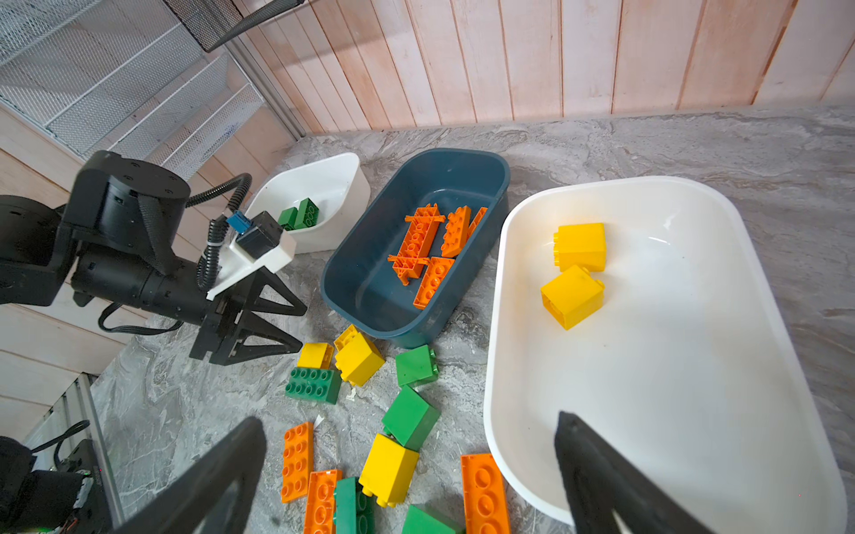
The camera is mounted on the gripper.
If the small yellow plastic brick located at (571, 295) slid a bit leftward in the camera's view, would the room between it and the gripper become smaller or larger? smaller
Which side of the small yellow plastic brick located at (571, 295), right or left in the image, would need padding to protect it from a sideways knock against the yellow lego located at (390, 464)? left
